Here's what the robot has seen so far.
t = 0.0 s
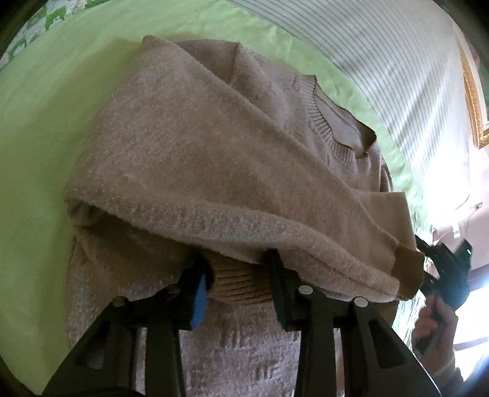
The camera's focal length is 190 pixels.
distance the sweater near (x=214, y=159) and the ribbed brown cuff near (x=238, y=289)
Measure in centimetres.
8.2
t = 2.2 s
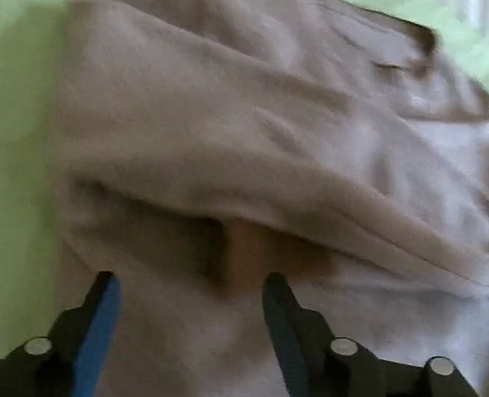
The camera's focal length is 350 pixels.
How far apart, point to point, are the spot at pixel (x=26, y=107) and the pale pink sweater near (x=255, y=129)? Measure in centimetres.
13.0
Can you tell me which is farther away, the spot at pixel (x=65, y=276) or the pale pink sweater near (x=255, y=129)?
pale pink sweater near (x=255, y=129)
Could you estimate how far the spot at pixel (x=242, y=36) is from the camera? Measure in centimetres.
22.8
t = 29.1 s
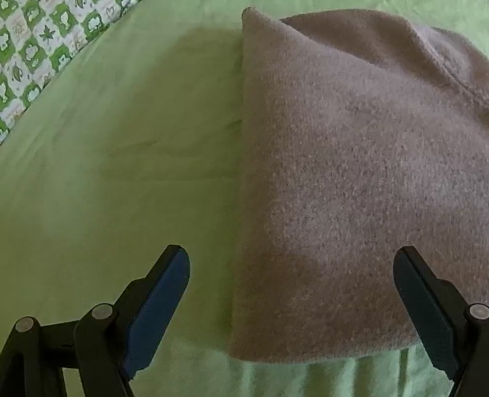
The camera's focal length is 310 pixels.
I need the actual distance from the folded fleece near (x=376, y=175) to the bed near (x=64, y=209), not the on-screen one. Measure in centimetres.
25.8
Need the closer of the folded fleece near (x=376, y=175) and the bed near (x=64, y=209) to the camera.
folded fleece
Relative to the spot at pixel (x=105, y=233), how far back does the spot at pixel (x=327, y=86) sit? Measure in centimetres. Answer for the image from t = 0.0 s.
14.8
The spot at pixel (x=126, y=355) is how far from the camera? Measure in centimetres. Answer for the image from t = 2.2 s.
13.9
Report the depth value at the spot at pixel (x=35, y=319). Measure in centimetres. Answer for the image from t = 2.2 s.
12.9
